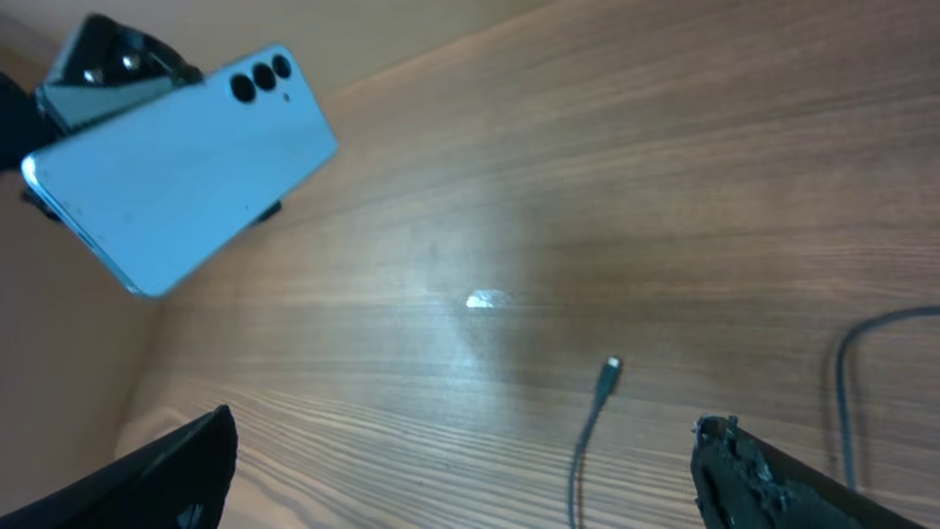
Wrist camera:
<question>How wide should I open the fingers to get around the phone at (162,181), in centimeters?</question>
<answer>approx. 7 cm</answer>
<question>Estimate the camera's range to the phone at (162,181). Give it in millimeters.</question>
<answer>approx. 214 mm</answer>
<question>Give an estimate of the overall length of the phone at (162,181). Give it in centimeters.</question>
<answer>approx. 14 cm</answer>
